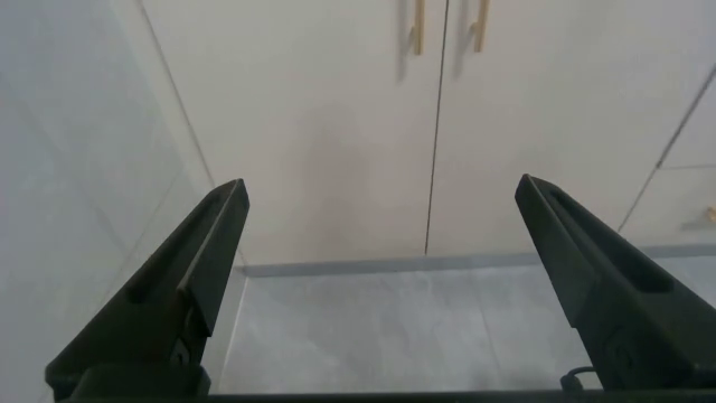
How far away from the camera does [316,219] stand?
2.400 ft

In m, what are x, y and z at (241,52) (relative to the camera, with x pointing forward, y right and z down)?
(0.511, -0.165, -0.224)

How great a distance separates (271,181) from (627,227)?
0.774m

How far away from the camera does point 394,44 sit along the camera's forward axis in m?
0.512

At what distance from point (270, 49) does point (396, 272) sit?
617 millimetres

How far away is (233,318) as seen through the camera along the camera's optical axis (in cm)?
83.7

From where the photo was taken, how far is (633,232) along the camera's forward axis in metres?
0.797

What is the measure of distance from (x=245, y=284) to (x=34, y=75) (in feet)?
2.135

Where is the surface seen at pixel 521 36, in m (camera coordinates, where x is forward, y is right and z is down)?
(0.507, 0.236, -0.246)

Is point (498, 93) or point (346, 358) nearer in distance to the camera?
point (498, 93)

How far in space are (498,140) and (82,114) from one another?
60.4cm

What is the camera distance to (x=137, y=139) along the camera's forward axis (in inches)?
19.96

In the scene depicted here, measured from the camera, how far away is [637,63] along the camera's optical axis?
535 millimetres

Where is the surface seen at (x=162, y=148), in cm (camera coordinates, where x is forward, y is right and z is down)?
(56.8, -30.8, -9.6)

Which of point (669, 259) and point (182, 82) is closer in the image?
point (182, 82)

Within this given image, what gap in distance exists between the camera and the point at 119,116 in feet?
1.549

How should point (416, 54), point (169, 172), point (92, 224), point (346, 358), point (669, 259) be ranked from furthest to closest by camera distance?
1. point (669, 259)
2. point (346, 358)
3. point (169, 172)
4. point (416, 54)
5. point (92, 224)

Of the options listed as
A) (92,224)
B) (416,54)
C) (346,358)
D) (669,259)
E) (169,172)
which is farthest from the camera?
(669,259)

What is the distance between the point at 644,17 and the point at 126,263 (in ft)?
2.590

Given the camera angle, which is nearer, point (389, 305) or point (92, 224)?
point (92, 224)

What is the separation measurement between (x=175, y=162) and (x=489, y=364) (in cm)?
71.6

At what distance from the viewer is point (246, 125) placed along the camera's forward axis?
588 millimetres

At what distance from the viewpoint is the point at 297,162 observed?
64.1 centimetres
